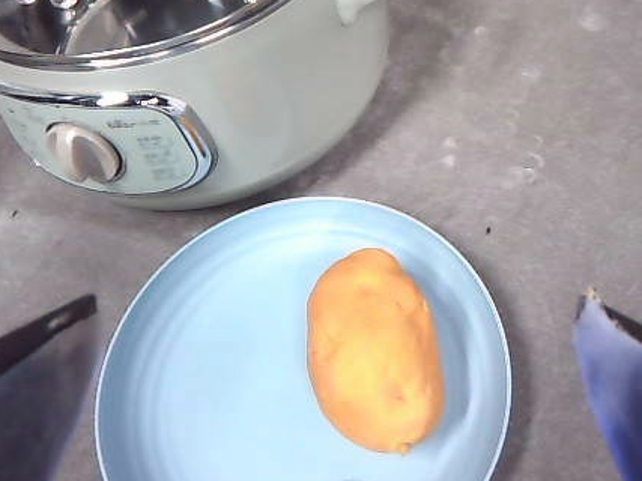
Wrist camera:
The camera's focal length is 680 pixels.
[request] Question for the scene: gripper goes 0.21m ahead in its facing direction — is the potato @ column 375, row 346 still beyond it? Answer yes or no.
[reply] No
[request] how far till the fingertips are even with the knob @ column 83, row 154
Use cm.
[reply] Counting only the direction the gripper points, the knob @ column 83, row 154 is ahead of the jaw tips by 21.4cm.
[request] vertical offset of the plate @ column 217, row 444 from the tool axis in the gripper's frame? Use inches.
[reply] The up/down move of the end effector in its own frame that lines it up with the plate @ column 217, row 444 is 6.5in down.
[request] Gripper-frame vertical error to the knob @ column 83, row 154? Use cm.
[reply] The TCP, moving up or down in the end effector's frame to center on the knob @ column 83, row 154, needs to go 4.0cm down.
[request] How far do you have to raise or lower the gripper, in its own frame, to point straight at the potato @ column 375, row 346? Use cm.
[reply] The up/down move of the end effector in its own frame that lines it up with the potato @ column 375, row 346 is 9.8cm down.
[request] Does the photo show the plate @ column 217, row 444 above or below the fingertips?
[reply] In the photo, the plate @ column 217, row 444 is below the fingertips.
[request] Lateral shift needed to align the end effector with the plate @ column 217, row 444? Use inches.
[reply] The sideways correction needed to align the end effector with the plate @ column 217, row 444 is 2.4in left.
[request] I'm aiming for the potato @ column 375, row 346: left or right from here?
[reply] Horizontally, the potato @ column 375, row 346 is offset from the gripper to the right.
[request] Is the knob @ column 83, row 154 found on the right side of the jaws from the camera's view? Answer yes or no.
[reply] No
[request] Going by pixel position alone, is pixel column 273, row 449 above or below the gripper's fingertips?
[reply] In the picture, pixel column 273, row 449 is below the gripper's fingertips.
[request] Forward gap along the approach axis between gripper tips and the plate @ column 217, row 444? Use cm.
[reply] The plate @ column 217, row 444 lies ahead of the gripper tips, along the gripper axis, by 14.7cm.
